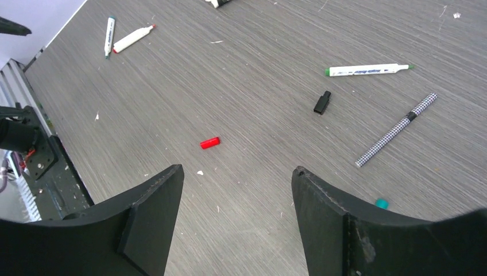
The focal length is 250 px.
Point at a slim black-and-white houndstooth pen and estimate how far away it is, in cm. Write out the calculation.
Location: (426, 102)
Opposite edges: (357, 165), (435, 94)
Size in the image = sqrt((435 - 357)^2 + (165 - 94)^2) = 105 px
Real size ≈ 12.9 cm
Depth = focal length * real size / size in the image = 250 * 12.9 / 105 = 30.7 cm
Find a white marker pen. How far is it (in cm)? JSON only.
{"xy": [381, 68], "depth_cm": 33.7}
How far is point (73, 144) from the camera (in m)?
0.516
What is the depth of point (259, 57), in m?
0.416
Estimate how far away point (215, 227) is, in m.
0.366
